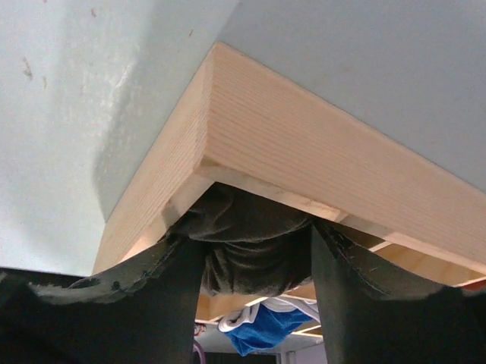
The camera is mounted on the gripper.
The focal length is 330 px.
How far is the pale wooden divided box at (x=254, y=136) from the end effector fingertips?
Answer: 6.2 centimetres
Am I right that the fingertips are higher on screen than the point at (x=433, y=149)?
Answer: no
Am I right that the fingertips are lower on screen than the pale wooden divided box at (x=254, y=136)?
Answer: yes
